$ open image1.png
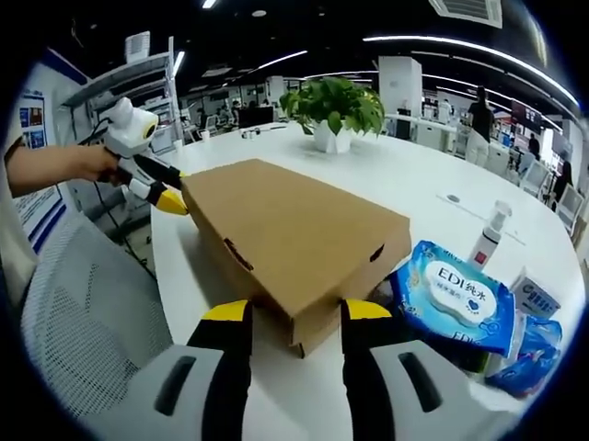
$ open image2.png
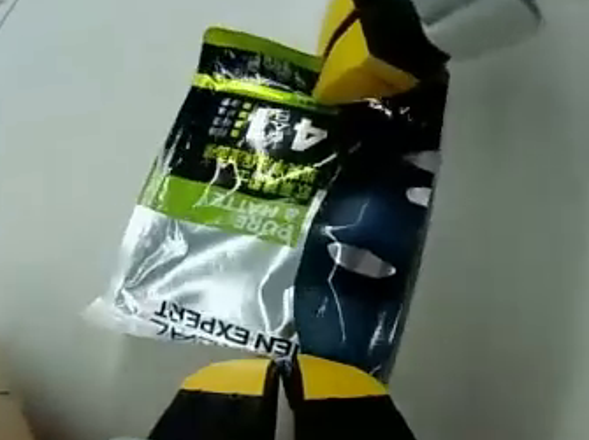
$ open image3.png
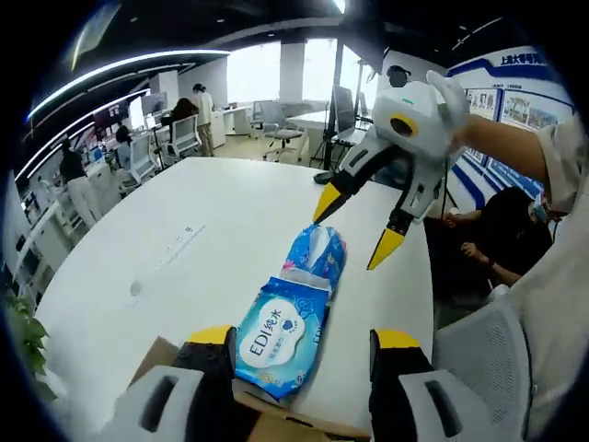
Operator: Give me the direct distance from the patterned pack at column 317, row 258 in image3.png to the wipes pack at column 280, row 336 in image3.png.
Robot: ~0.140 m
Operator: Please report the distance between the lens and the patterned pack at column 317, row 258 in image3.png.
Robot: ~0.320 m
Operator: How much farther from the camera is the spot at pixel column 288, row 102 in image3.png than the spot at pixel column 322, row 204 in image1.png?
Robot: 3.303 m
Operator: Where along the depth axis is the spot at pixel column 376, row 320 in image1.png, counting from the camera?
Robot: ~0.078 m
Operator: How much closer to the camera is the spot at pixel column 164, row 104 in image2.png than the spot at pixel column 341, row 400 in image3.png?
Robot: 0.027 m
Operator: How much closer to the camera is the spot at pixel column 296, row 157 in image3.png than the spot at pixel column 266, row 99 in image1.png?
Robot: 3.135 m
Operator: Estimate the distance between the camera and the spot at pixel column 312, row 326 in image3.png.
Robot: ~0.250 m
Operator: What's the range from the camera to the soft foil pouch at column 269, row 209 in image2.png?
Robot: ~0.147 m
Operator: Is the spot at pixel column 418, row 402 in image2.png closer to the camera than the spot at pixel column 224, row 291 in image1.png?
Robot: Yes
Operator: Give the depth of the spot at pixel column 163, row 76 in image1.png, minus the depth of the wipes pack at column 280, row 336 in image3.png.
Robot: 1.713 m
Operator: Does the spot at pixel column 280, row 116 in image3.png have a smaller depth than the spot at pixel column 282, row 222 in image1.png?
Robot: No
